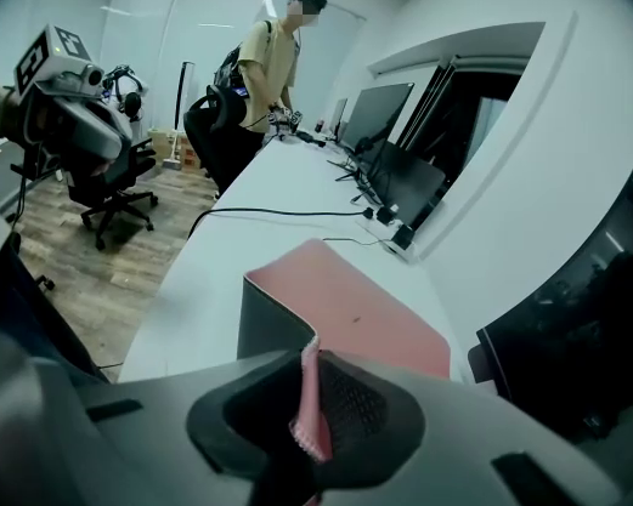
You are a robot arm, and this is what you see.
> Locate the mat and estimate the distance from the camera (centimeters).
(362, 312), 31 cm
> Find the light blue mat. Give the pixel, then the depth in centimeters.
Light blue mat not found
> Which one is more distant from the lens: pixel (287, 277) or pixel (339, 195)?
pixel (339, 195)
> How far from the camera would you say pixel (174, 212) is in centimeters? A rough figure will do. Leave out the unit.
135
